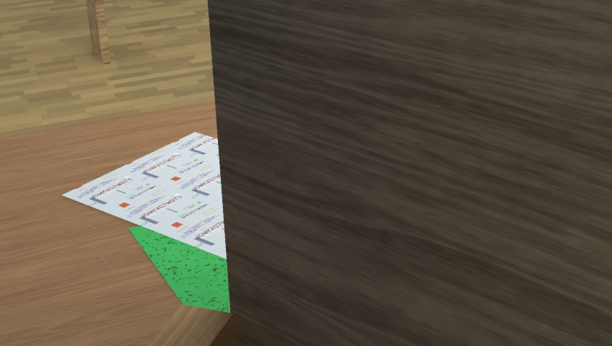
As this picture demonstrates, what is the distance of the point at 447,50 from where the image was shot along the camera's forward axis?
544 millimetres

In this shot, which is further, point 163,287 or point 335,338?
point 163,287

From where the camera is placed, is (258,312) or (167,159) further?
(167,159)

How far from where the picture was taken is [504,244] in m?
0.562

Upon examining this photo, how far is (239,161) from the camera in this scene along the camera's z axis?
0.711 meters

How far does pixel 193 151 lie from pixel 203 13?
3.263 m

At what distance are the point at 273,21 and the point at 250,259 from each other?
0.197 m

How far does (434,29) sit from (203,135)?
684 millimetres

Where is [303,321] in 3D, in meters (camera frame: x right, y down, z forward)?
(-0.002, 0.109, 0.721)

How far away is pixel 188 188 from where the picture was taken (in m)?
1.066

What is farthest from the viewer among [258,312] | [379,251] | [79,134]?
[79,134]

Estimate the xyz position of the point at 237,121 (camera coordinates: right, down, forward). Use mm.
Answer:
(-49, -37, 696)

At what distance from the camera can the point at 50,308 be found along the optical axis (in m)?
0.859

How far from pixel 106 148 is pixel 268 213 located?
1.698 feet

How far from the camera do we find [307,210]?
67.5cm

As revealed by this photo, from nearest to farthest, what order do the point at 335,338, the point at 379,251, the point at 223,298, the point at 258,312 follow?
the point at 379,251 < the point at 335,338 < the point at 258,312 < the point at 223,298

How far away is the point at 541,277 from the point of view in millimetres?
551

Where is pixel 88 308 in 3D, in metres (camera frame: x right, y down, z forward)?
(-0.191, 0.119, 0.857)

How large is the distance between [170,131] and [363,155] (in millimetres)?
632

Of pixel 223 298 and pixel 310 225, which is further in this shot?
pixel 223 298

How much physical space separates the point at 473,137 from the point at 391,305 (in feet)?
0.489

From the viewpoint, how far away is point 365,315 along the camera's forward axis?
66.9cm

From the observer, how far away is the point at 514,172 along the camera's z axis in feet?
1.772
